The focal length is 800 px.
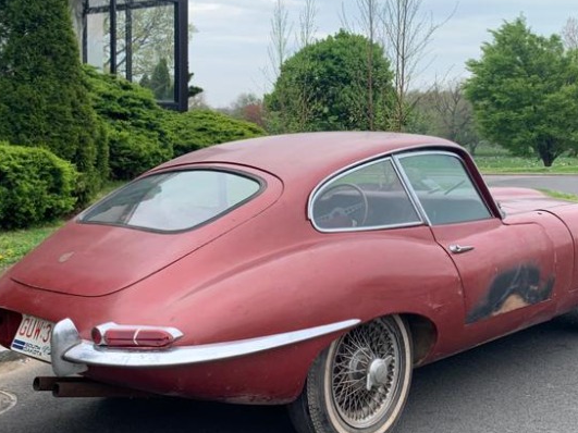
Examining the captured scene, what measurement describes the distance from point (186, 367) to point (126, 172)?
32.9 ft

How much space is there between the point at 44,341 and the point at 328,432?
123cm

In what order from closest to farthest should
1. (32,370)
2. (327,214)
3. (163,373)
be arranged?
1. (163,373)
2. (327,214)
3. (32,370)

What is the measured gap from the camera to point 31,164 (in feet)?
29.3

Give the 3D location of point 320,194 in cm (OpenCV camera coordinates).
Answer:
(14, -10, 367)

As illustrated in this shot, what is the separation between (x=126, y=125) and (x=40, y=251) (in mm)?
9526

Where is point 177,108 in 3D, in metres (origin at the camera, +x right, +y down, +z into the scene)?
(-2.36, -2.31, 17.01)

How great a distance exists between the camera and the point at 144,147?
495 inches

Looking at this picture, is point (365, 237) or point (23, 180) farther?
point (23, 180)

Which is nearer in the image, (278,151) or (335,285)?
(335,285)

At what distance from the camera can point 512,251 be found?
4.26 m

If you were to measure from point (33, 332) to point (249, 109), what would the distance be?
2380 cm

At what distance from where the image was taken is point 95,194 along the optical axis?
10857mm

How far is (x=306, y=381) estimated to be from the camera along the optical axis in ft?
10.9

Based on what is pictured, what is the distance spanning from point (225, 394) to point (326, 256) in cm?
71

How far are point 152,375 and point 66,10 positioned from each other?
27.5 ft

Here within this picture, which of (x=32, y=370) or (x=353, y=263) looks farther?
(x=32, y=370)

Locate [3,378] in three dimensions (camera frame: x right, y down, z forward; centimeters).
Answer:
(-163, 92, 471)

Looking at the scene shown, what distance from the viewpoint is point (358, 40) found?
20063mm

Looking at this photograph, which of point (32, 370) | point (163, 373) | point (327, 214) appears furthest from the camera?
point (32, 370)

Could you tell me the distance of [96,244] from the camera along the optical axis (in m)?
3.58

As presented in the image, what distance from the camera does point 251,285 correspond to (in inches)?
125

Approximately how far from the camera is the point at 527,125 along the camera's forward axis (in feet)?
154
